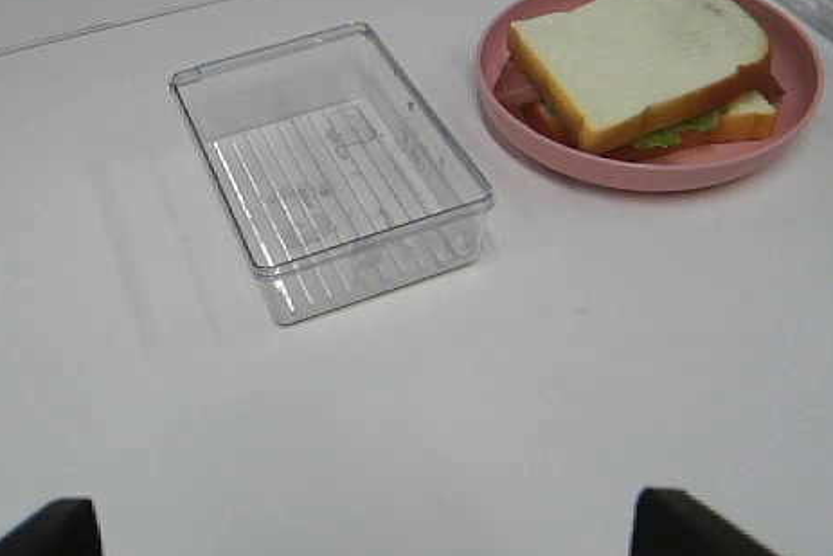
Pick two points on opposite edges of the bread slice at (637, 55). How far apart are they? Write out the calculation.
Physical span ~ 14.0 cm
Endpoints: (543, 93), (747, 12)
Span in the image = sqrt((747 - 543)**2 + (93 - 12)**2) = 219 px
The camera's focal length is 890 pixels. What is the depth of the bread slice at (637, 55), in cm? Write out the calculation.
Distance from the camera = focal length * physical span / span in the image = 890 * 14.0 / 219 = 56.9 cm
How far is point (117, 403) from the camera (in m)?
0.447
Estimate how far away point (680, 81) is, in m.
0.513
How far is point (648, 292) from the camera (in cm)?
47.5
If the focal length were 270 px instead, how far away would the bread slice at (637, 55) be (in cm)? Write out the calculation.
Distance from the camera = focal length * physical span / span in the image = 270 * 14.0 / 219 = 17.3 cm
